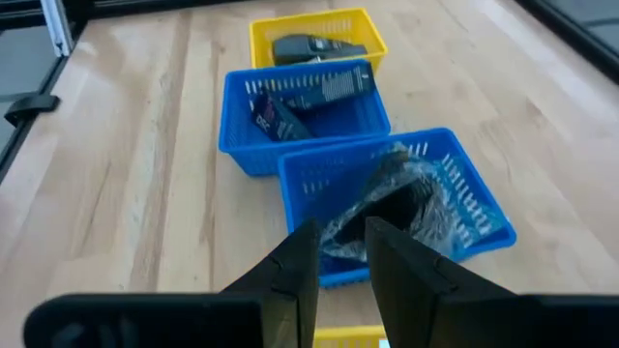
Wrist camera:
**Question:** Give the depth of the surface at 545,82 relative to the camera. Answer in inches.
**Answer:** Approximately 15.3 inches.

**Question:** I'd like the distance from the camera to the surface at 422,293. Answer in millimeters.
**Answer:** Approximately 62 millimeters.

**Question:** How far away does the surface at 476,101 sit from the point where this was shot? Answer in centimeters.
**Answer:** Approximately 37.4 centimeters.

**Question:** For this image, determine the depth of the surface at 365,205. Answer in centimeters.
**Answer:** Approximately 20.0 centimeters.

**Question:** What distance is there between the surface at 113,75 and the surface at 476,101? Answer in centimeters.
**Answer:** Approximately 48.5 centimeters.

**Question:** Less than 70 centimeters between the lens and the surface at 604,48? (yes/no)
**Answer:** Yes.

